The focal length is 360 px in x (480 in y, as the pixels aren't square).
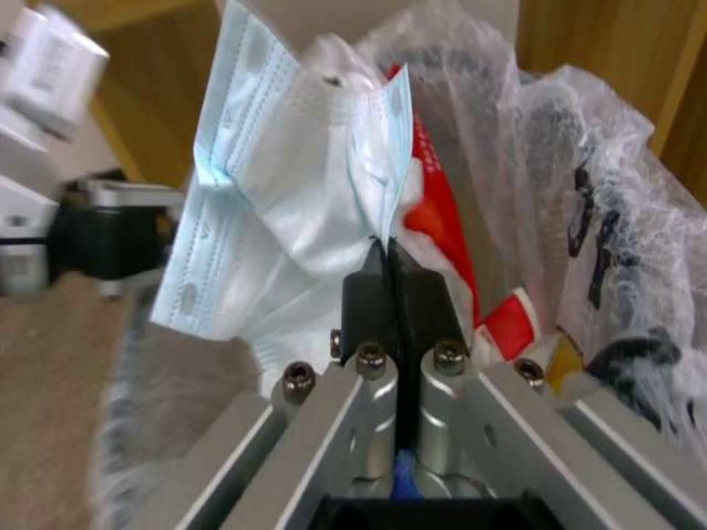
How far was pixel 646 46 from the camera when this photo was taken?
419mm

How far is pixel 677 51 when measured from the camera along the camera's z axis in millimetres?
381
